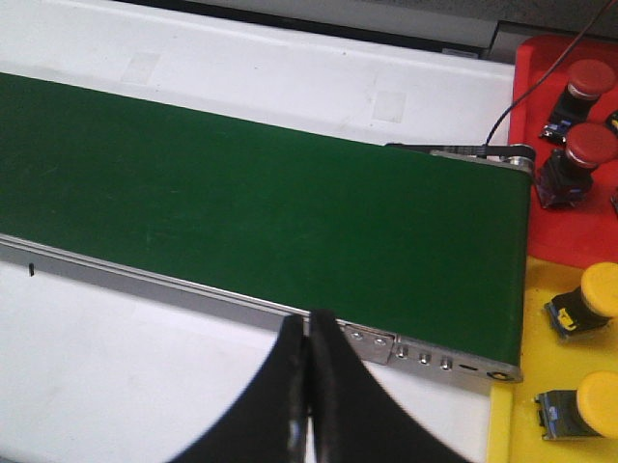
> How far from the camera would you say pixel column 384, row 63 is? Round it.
About 52 cm.
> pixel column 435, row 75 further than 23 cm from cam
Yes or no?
Yes.
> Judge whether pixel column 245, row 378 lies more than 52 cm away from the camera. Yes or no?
No.
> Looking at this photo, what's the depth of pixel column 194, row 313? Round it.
About 39 cm.
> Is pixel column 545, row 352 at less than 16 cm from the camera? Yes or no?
No.
